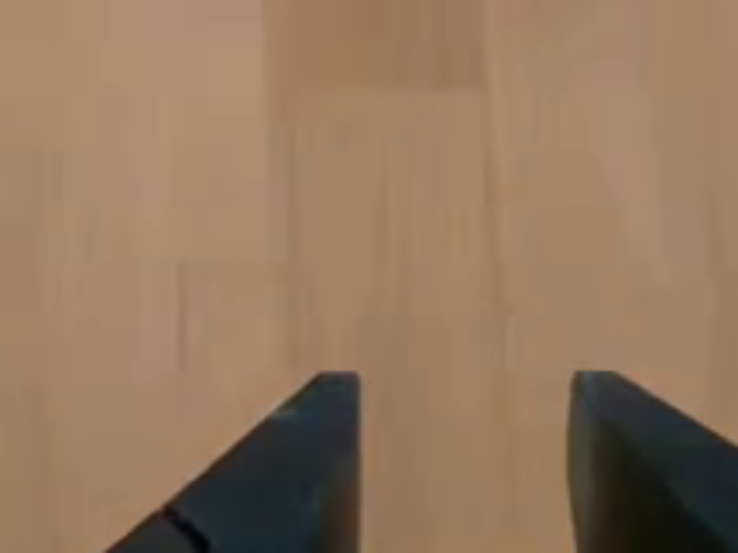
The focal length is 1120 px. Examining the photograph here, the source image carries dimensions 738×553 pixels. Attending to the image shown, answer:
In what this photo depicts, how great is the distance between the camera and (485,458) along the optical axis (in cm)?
22.9

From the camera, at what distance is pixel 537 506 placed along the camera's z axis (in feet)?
0.753

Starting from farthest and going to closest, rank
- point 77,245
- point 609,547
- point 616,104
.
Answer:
point 616,104 > point 77,245 > point 609,547

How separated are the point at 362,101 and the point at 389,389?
0.061 m

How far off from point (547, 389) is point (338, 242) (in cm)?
5.3

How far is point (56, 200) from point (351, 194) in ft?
0.198

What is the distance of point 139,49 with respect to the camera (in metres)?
0.229

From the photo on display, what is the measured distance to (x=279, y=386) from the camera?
225mm

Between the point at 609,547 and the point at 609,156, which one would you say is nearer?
the point at 609,547

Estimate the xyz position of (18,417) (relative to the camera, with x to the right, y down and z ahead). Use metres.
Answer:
(-0.069, 0.027, 0.216)

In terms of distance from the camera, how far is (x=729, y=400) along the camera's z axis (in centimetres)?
23.9

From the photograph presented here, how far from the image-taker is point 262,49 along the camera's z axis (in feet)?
0.763

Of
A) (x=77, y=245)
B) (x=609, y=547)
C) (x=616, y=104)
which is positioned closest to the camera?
(x=609, y=547)

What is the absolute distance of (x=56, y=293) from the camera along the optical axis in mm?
220

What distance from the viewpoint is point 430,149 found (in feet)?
0.772

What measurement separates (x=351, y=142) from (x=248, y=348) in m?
0.048

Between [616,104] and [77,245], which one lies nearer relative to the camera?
[77,245]

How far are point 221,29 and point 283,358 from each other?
70 mm

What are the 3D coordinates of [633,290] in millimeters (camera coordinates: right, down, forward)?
(56, 3, 238)

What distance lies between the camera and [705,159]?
24.5 centimetres

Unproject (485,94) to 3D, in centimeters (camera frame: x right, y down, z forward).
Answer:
(2.5, -3.9, 23.9)

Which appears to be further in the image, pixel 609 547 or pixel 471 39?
pixel 471 39

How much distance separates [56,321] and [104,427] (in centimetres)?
2.3
